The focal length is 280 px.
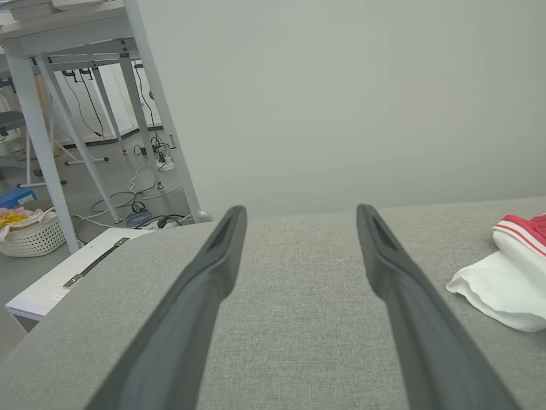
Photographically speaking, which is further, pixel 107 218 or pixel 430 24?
pixel 107 218

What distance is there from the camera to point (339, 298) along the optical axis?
10.82 inches

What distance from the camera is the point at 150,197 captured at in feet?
5.02

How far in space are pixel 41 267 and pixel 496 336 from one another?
4.543 feet

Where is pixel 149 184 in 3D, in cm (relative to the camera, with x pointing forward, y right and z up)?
(172.3, -74.5, 12.8)

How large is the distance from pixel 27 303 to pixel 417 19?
1021mm

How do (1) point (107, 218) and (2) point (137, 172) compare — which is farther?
(2) point (137, 172)

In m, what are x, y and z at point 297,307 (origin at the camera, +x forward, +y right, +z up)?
(0.275, 0.024, -0.100)

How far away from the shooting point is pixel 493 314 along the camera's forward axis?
22.7cm

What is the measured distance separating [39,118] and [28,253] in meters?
0.59

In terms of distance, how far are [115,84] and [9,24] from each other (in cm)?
219.2

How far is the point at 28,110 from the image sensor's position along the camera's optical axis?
0.83 metres

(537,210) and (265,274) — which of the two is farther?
(537,210)

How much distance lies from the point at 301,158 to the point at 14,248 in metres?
1.21

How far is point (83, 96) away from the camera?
2.35m

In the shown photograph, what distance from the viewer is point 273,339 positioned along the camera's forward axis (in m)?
0.25

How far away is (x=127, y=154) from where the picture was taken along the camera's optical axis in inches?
92.06

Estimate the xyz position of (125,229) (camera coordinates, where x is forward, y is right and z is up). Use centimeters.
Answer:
(89.9, -46.3, -7.7)

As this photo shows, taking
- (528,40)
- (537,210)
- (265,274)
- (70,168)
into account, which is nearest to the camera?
(265,274)

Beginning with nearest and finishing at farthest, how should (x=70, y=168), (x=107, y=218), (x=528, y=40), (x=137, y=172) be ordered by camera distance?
1. (x=528, y=40)
2. (x=107, y=218)
3. (x=137, y=172)
4. (x=70, y=168)

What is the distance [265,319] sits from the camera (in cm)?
27.0

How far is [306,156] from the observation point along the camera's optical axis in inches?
24.81

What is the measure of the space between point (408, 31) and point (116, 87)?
284.4 cm
